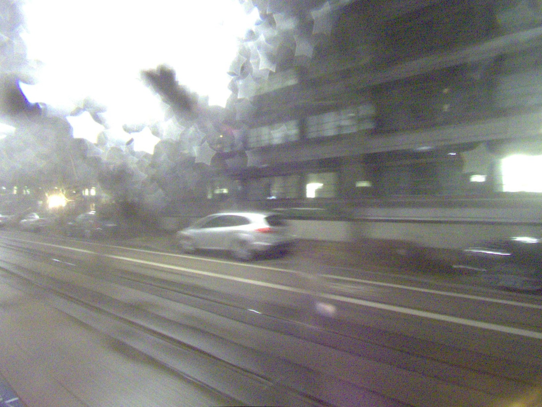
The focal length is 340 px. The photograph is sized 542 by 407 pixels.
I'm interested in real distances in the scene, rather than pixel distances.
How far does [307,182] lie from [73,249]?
49.7ft

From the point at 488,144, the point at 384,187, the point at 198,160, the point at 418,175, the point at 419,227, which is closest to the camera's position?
the point at 419,227

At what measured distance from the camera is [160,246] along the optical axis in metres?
14.1

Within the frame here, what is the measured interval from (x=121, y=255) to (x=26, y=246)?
17.7 ft

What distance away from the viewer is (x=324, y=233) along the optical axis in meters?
14.3

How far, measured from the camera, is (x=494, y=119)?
59.7 ft

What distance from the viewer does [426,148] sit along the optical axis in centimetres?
2025

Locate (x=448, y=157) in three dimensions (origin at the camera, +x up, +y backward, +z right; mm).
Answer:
(2352, -18322, 9297)

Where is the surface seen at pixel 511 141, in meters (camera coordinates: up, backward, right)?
(3.06, -17.81, 12.12)

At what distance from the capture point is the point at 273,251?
1003 cm

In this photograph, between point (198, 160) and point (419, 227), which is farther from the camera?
point (198, 160)

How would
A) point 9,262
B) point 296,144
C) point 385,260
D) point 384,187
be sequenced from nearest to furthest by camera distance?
point 385,260 < point 9,262 < point 384,187 < point 296,144

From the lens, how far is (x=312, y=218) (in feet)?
47.9

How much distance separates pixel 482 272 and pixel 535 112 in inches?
530

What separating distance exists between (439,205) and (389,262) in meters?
13.4

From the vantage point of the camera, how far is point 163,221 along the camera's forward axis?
2142 centimetres

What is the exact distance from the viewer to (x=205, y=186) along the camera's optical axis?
32.8 meters

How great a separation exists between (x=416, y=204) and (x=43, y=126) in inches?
945

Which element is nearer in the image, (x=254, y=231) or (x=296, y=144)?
(x=254, y=231)

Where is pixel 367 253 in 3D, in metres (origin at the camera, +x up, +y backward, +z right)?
(-1.23, -8.79, 2.45)

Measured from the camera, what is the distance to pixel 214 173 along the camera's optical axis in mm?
30973

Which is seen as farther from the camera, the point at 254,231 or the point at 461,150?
the point at 461,150

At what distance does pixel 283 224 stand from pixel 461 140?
1381cm
